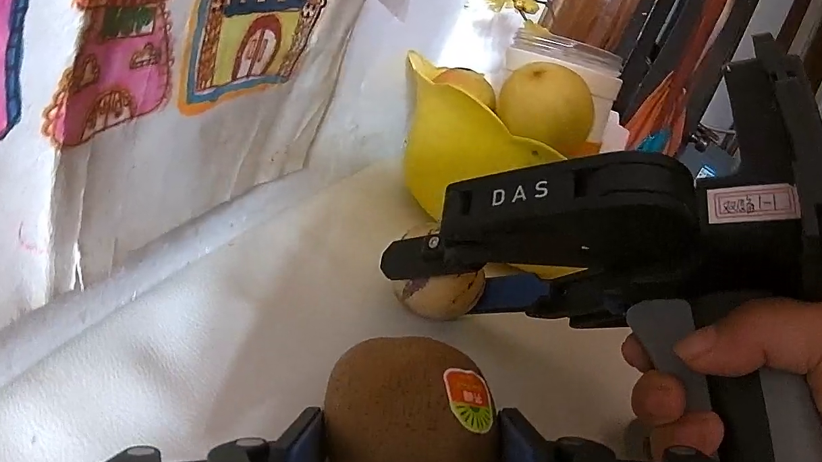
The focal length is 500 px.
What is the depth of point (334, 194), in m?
0.323
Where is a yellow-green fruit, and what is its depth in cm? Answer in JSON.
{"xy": [546, 104], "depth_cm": 24.6}
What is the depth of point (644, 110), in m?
0.775
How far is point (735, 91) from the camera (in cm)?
13.9
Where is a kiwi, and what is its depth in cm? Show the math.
Pixel: (407, 406)
Edge pixels: (327, 440), (495, 426)
Span in pixels = sqrt((495 - 327)**2 + (440 - 426)**2) = 169 px
Physical span ~ 4.7 cm
Distance from the camera = focal length * physical span / span in pixels = 500 * 4.7 / 169 = 13.9 cm
